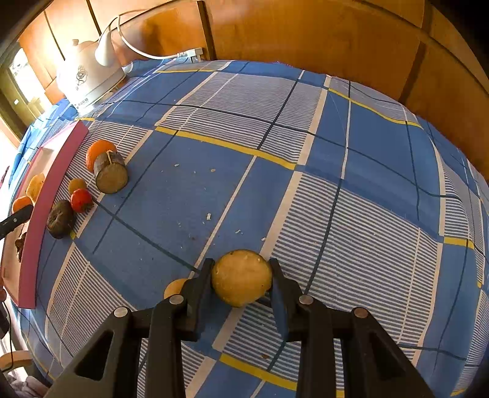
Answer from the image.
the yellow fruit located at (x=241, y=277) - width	3 cm
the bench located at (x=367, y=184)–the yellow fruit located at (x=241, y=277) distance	13 cm
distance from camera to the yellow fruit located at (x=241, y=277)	10 cm
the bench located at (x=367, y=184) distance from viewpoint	14 cm
